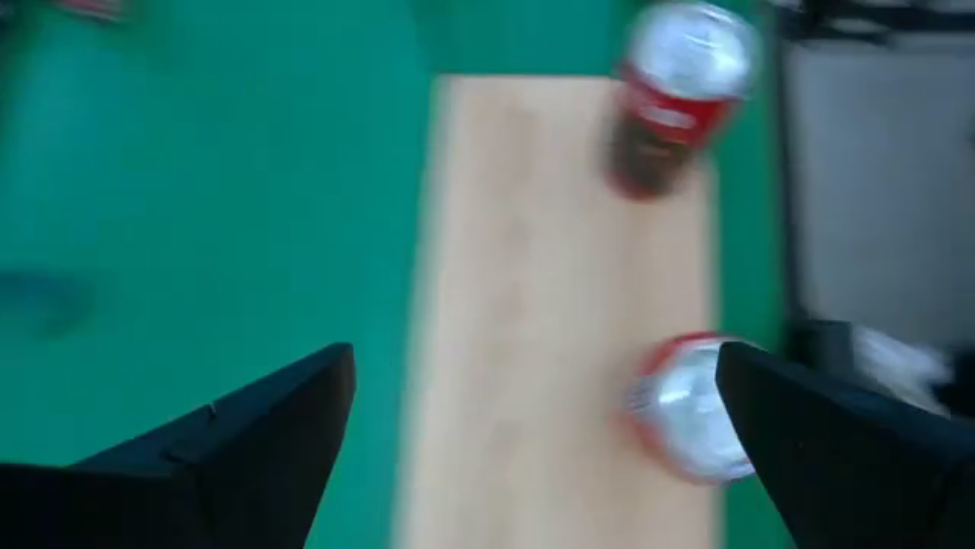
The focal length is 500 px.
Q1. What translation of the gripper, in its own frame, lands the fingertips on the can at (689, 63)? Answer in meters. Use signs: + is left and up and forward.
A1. [-0.090, 0.073, 0.176]

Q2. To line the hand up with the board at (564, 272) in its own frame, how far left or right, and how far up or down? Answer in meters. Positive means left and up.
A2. [-0.041, -0.061]

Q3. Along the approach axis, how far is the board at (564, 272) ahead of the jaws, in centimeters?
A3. 23.8

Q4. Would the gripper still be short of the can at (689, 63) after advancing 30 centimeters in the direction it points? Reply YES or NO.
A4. NO

